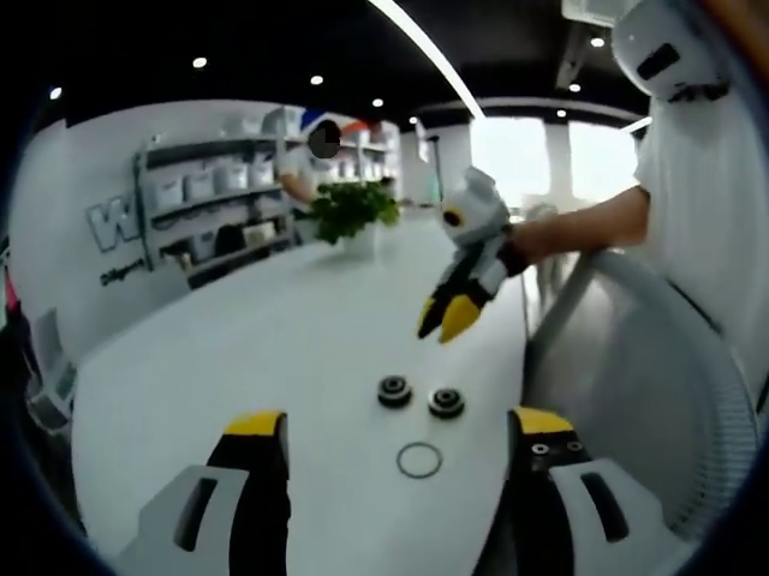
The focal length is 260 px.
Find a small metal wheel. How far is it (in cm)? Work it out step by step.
Position in the image: (393, 395)
Opposite edges: (377, 391), (411, 391)
Size in pixels = 411 - 377 = 34 px
Actual size ~ 4.1 cm
Distance = focal length * actual size / size in pixels = 260 * 4.1 / 34 = 31.4 cm
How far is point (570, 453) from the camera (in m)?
0.06
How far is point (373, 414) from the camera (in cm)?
28.4
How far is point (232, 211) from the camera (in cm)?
232.8
